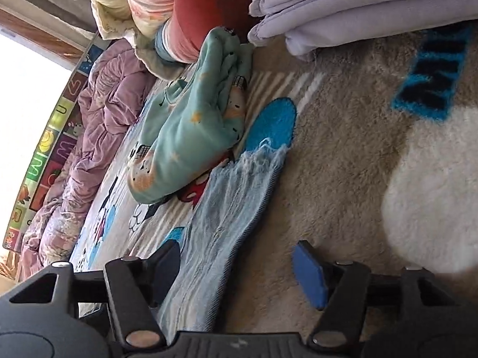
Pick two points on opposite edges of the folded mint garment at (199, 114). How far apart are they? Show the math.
True size ≈ 20.4 cm
Endpoints: (131, 193), (252, 54)
Size in the image = √((252 − 131)² + (193 − 54)²) = 184 px
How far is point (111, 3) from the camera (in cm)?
65.9
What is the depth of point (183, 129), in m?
0.267
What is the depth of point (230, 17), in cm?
37.0
